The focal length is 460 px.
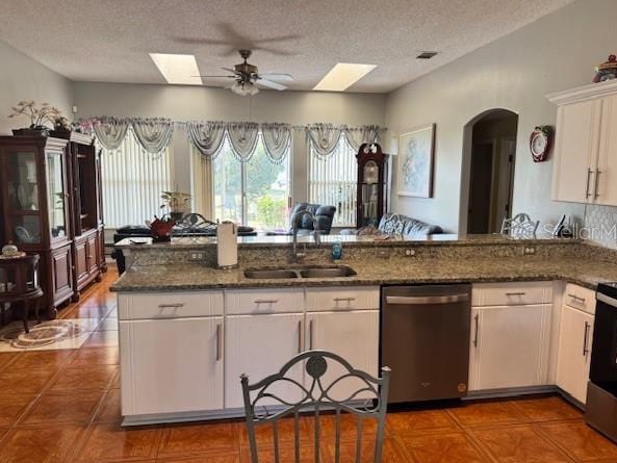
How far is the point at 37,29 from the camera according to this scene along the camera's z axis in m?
4.46

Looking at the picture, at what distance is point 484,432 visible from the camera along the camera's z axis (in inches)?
108

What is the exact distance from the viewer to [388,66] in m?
5.84

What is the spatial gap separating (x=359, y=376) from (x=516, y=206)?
365 cm

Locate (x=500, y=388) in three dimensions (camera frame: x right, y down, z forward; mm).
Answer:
(1280, 1045, 3091)

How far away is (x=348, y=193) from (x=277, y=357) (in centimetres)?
555

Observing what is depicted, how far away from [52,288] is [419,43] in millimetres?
4529

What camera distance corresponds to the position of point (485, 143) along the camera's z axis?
276 inches

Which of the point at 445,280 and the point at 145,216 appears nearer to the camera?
the point at 445,280

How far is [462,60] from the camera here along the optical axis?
212 inches

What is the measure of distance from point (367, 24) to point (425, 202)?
2867 mm

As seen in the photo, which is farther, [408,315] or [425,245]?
[425,245]

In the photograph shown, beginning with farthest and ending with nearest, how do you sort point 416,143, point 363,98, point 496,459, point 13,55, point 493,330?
point 363,98 > point 416,143 > point 13,55 > point 493,330 > point 496,459

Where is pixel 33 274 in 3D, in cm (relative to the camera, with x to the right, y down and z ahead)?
(-261, 41, 441)

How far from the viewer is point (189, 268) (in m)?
3.08

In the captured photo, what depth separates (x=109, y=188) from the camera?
7.40m

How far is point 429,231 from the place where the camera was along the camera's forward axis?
5787 mm

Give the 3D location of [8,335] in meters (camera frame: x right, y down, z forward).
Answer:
(-2.75, 0.95, 4.26)

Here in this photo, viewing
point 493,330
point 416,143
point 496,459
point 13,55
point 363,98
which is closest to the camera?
point 496,459

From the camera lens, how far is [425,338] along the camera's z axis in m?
2.90

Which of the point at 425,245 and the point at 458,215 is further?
the point at 458,215

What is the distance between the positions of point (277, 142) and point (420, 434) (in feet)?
18.8

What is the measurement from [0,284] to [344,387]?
3389 millimetres
